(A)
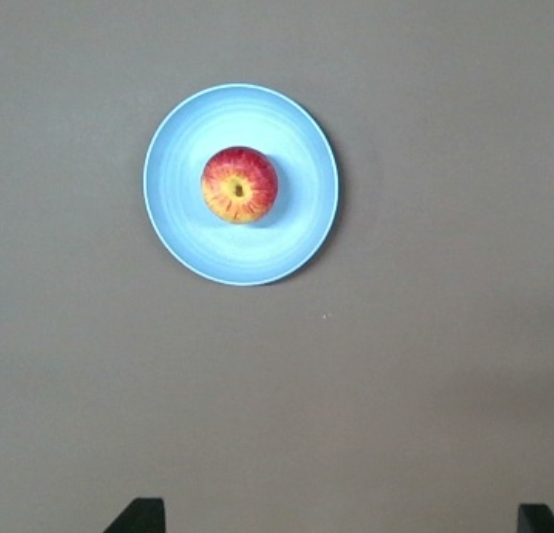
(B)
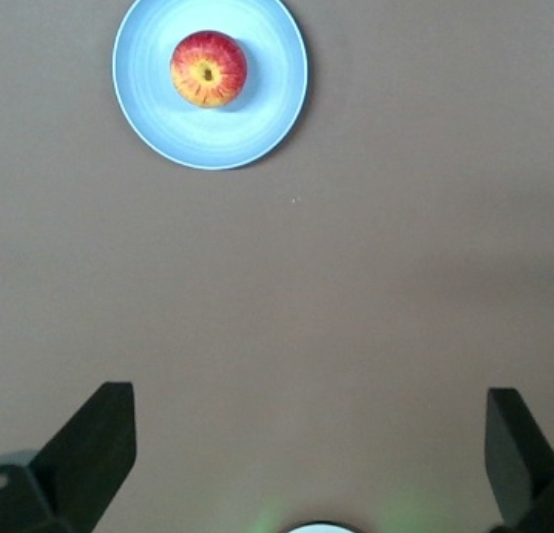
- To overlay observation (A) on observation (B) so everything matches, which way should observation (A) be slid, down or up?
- Up
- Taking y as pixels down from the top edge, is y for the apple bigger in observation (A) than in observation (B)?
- Yes
